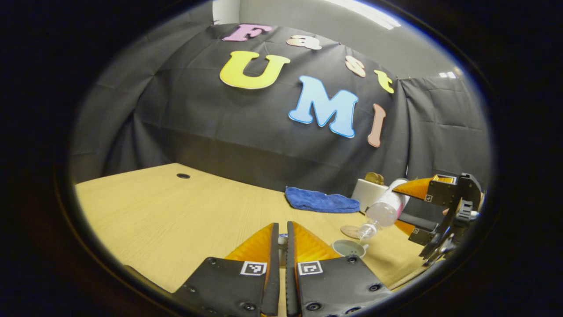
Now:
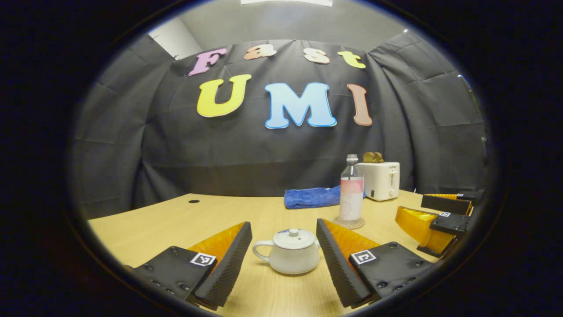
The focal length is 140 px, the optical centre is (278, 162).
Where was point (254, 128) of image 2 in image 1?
[275, 114]
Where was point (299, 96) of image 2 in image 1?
[329, 98]
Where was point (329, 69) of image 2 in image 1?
[362, 83]
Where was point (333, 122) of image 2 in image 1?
[351, 134]
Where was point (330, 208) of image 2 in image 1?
[332, 216]
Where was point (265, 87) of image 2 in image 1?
[300, 77]
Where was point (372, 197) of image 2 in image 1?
[365, 213]
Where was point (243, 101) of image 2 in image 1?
[274, 81]
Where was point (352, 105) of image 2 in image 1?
[370, 124]
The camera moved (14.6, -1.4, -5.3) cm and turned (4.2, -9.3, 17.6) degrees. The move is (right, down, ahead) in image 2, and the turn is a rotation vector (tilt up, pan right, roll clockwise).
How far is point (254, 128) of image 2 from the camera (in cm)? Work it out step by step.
Same point in image 1: (275, 114)
Lens distortion: too large to triangulate
Depth ≈ 71.6 cm
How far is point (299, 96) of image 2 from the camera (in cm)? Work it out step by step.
Same point in image 1: (329, 98)
Lens distortion: too large to triangulate
Depth ≈ 73.2 cm
